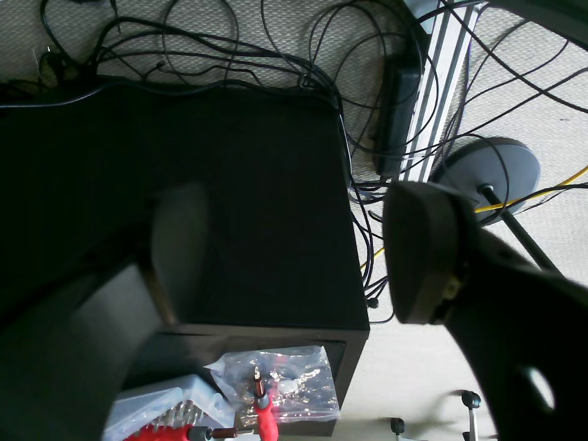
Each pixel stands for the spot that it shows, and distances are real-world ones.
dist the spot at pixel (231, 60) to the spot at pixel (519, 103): 55.5 centimetres.
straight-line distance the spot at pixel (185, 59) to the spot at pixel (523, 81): 62.3 centimetres.
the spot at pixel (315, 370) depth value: 26.2 centimetres.
